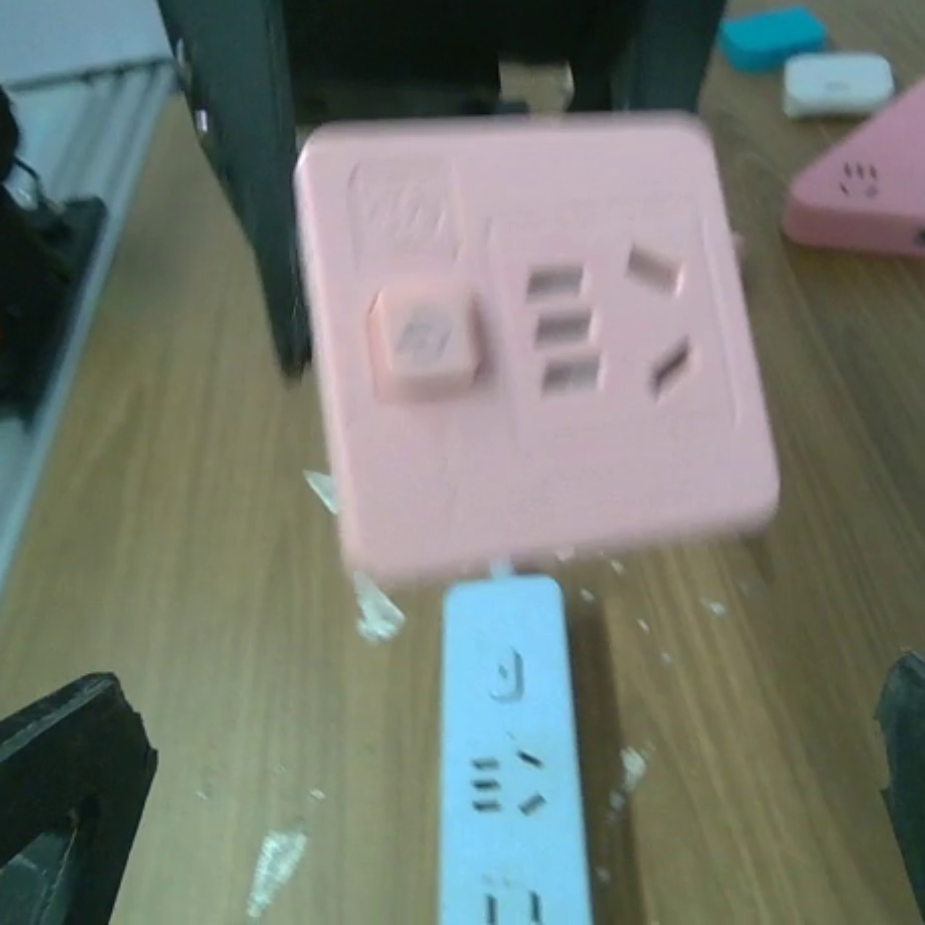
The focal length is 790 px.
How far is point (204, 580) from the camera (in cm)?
34.1
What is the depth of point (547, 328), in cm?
10.4
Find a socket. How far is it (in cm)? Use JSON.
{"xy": [513, 839], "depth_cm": 23.6}
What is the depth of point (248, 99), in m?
0.132
